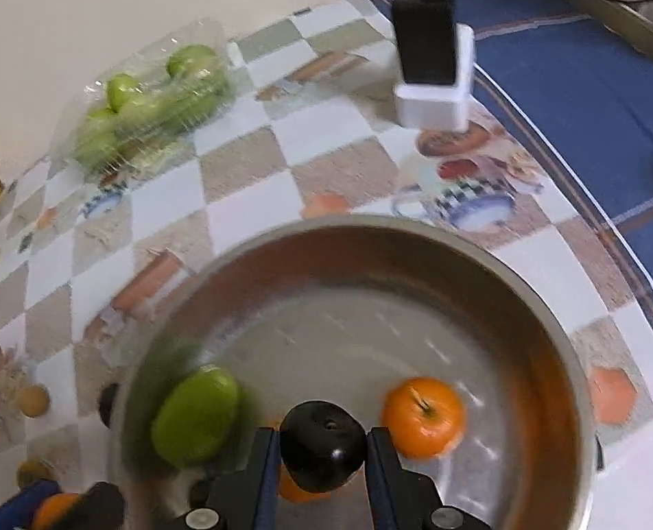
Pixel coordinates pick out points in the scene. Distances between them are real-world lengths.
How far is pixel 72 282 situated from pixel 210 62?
214 mm

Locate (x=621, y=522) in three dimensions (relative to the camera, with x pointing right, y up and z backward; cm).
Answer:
(14.2, -11.3, -13.4)

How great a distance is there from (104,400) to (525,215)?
10.80 inches

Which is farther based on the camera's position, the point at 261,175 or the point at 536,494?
the point at 261,175

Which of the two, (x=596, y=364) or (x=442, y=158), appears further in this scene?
(x=442, y=158)

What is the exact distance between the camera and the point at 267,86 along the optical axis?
1.192ft

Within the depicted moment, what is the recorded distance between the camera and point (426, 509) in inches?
3.02

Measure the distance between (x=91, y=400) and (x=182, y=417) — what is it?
0.352 feet

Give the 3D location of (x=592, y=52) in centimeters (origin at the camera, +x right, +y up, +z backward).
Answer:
(24.4, 21.0, -29.9)

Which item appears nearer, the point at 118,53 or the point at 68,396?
the point at 68,396

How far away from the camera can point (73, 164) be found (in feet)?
1.354

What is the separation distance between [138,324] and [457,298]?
0.666 feet

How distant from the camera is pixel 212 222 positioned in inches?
11.44

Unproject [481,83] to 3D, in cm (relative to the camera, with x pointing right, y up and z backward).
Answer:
(12.2, 14.9, -30.0)

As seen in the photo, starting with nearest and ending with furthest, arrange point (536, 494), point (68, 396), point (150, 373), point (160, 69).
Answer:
point (536, 494), point (150, 373), point (68, 396), point (160, 69)

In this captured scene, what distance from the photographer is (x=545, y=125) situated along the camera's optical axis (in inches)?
10.39

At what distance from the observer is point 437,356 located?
202 mm

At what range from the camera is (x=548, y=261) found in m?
0.212

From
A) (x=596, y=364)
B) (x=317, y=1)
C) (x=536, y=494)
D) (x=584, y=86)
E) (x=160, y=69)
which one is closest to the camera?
(x=536, y=494)

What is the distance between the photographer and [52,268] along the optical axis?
1.063 feet

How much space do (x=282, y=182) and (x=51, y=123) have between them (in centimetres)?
37.2

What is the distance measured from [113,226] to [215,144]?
4.31 inches

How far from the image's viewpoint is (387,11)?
0.390 m
